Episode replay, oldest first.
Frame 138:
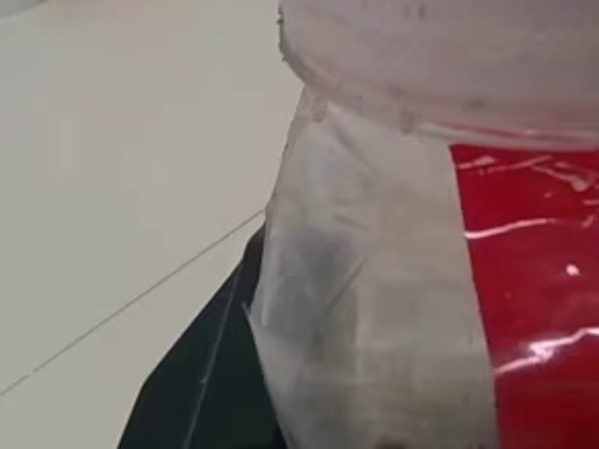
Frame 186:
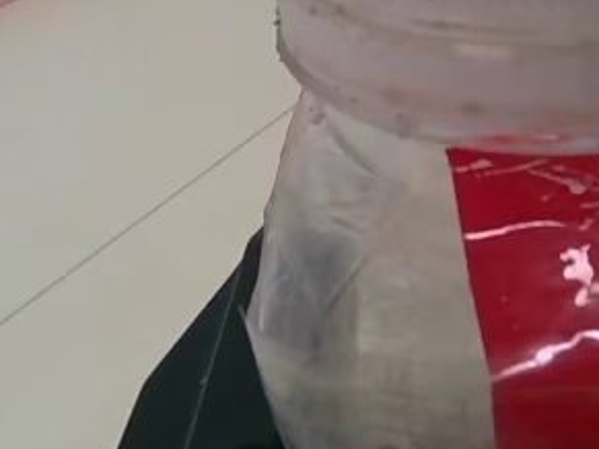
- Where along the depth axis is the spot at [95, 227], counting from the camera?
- 14.8 in
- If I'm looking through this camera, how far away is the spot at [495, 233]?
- 2.3 in
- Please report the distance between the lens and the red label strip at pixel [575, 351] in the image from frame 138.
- 2.1 in
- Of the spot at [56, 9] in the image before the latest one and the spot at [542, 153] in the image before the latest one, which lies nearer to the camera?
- the spot at [542, 153] in the image before the latest one
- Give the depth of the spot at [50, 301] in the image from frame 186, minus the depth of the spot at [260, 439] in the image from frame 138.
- 11.0 in
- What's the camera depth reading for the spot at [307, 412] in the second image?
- 2.4 in
